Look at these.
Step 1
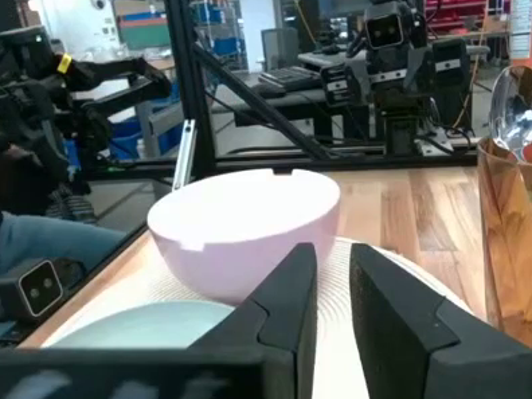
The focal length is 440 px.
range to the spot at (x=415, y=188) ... 26.1 inches
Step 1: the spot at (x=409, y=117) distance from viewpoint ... 28.2 inches
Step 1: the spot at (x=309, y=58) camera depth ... 62.5 inches
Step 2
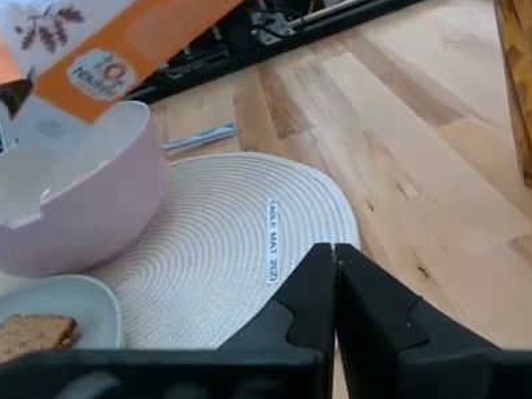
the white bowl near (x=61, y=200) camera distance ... 11.9 inches
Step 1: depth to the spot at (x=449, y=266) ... 17.5 inches
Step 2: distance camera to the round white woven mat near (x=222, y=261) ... 13.0 inches
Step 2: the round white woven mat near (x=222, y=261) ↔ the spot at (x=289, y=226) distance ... 2.3 inches
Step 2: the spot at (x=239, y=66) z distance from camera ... 28.8 inches
